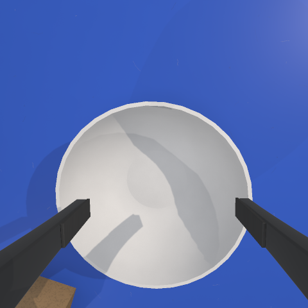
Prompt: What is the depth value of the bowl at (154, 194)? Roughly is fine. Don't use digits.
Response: twenty-five centimetres

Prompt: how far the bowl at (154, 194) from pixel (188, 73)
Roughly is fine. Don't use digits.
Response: thirteen centimetres

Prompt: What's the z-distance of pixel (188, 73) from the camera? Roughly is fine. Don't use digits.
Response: twenty-three centimetres

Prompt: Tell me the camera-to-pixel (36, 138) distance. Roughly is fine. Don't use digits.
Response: twenty-six centimetres

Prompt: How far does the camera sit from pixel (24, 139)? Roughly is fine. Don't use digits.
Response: twenty-six centimetres

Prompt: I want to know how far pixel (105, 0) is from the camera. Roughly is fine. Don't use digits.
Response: twenty-three centimetres

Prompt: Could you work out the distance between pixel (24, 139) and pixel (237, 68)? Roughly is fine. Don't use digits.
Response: twenty-three centimetres

